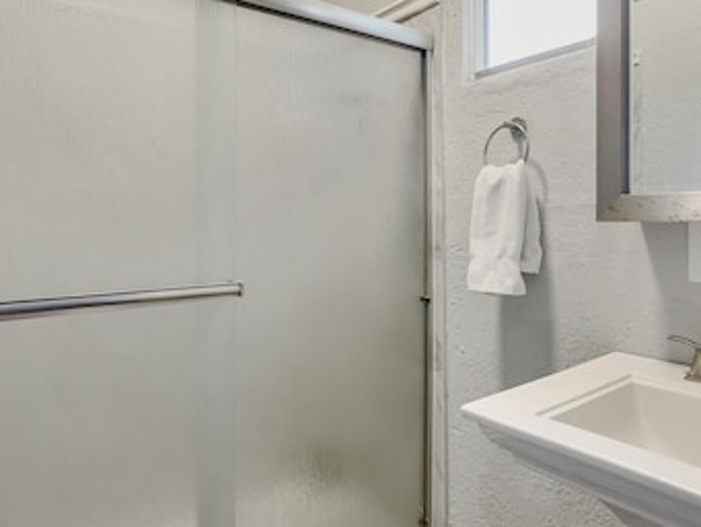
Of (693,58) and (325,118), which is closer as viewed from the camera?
(693,58)

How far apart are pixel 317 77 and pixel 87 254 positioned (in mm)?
753

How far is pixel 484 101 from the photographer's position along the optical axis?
1460 mm

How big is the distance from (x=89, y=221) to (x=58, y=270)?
12 centimetres

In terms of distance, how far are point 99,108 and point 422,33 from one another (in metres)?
0.98

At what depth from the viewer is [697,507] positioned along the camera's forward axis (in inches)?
24.4

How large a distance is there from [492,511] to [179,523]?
33.0 inches

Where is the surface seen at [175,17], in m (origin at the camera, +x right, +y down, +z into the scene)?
(-0.41, -0.58, 1.23)

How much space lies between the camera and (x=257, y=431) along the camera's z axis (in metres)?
1.40

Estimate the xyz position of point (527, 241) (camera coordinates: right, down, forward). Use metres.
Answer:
(0.44, -0.06, 1.29)

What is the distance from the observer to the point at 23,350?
1100 millimetres

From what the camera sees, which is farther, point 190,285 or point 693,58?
point 190,285

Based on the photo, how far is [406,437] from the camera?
1.68 m

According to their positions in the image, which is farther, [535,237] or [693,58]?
[535,237]

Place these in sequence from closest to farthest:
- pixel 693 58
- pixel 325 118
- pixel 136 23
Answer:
pixel 693 58
pixel 136 23
pixel 325 118

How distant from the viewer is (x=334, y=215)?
151 centimetres

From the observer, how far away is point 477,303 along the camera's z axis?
152cm

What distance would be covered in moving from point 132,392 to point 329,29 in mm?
1075

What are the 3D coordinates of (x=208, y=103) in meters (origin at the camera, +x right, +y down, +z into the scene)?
(-0.34, -0.39, 1.29)

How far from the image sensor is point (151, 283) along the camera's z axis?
48.7 inches

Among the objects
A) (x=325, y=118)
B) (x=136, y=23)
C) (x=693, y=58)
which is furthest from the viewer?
(x=325, y=118)

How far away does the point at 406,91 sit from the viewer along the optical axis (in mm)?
1626

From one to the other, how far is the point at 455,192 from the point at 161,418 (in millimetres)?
1007
